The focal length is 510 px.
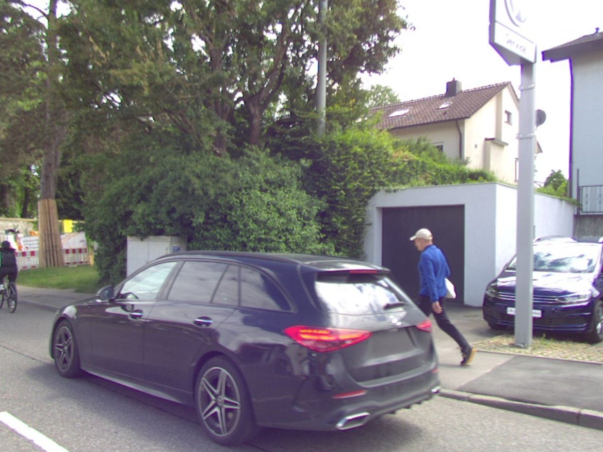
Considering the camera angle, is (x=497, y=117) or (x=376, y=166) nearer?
(x=376, y=166)

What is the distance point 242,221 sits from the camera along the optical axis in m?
11.5

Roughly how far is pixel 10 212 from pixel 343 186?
45552mm

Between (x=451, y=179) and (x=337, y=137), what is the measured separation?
11.5ft

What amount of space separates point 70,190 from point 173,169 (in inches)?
1812

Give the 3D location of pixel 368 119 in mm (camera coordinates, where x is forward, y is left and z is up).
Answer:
(16140, -2068, 3236)

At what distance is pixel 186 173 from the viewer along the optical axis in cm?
1135

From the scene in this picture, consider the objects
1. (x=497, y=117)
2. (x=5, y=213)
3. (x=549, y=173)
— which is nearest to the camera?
(x=497, y=117)

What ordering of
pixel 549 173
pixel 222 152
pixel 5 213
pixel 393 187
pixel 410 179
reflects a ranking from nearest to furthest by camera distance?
pixel 222 152 → pixel 393 187 → pixel 410 179 → pixel 5 213 → pixel 549 173

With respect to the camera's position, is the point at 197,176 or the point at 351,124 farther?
the point at 351,124

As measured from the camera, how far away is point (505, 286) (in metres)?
7.95

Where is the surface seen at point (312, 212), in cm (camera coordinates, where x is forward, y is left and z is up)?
(1283, -27, 33)

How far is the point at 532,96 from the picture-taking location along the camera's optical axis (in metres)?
7.63

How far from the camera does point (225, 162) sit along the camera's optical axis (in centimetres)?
1199

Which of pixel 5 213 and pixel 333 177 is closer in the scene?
pixel 333 177

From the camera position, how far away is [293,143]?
14006mm

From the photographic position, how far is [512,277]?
767 cm

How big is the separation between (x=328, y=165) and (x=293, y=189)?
5.44ft

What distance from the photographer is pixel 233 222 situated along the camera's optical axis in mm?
11867

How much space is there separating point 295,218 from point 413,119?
17166 millimetres

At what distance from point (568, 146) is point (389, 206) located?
878 centimetres

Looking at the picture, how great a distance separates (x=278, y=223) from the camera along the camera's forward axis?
11973 mm

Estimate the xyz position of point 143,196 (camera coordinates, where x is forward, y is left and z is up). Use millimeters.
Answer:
(13776, 4273, 772)
